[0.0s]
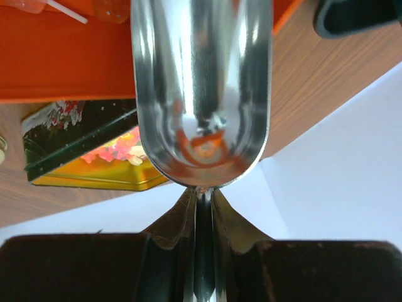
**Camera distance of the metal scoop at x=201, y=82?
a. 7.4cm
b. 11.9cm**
b

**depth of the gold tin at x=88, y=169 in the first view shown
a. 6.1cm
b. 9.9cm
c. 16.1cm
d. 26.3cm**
d

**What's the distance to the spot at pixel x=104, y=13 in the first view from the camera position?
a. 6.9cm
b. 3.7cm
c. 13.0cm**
c

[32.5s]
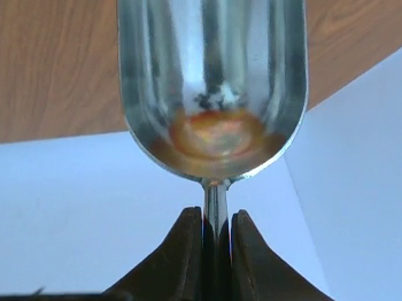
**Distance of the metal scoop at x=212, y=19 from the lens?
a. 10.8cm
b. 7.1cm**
a

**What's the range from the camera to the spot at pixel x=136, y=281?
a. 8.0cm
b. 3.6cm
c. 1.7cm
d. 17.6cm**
a

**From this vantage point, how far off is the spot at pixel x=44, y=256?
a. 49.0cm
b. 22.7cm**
a

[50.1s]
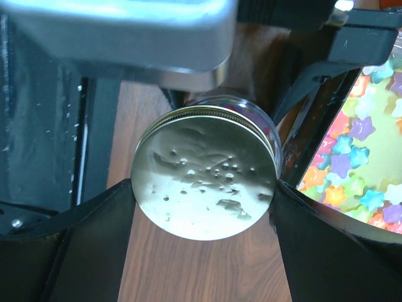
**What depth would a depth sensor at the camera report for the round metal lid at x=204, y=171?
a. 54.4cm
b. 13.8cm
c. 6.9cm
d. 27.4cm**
b

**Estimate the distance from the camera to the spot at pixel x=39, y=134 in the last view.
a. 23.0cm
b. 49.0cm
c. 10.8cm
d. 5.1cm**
a

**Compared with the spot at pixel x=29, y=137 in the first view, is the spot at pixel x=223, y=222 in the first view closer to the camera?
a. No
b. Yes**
b

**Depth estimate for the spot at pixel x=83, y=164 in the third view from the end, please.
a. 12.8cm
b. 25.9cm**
b

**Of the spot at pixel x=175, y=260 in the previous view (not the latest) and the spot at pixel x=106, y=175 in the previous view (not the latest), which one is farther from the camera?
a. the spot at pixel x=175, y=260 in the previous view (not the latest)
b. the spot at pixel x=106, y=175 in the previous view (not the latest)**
b

